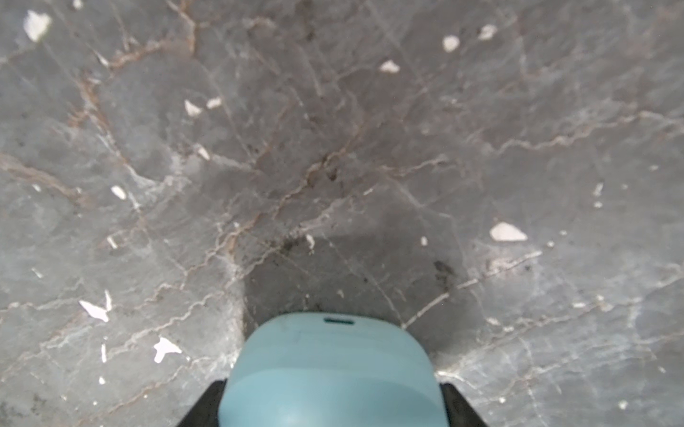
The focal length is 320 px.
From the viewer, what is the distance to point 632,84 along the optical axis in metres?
0.07

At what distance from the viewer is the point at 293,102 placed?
0.248ft

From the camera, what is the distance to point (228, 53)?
72 mm

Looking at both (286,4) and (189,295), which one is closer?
(286,4)

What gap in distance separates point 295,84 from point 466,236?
5.7 centimetres

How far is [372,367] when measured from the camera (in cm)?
7.8

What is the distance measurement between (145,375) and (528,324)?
5.03 inches

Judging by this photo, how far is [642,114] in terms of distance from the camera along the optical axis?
0.07 meters

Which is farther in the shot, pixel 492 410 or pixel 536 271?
pixel 492 410

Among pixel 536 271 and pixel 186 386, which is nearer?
pixel 536 271

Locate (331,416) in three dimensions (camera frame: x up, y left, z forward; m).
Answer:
(-0.045, 0.003, 0.076)

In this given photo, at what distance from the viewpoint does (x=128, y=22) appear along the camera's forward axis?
7.0 centimetres

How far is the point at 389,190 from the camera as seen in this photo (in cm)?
8.3

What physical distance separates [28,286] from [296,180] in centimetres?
9.4

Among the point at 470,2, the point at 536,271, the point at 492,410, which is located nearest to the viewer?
the point at 470,2

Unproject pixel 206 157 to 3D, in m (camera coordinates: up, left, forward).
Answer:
(0.013, 0.035, 0.081)

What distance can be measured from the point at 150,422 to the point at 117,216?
81 millimetres

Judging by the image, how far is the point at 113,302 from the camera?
0.327ft

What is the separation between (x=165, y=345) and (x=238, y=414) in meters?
0.04

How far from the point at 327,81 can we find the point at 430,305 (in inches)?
2.55

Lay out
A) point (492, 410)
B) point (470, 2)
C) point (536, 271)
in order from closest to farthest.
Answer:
point (470, 2), point (536, 271), point (492, 410)

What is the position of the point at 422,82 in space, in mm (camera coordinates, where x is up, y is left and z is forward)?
(28, -18, 73)

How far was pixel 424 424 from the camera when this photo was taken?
3.09 inches
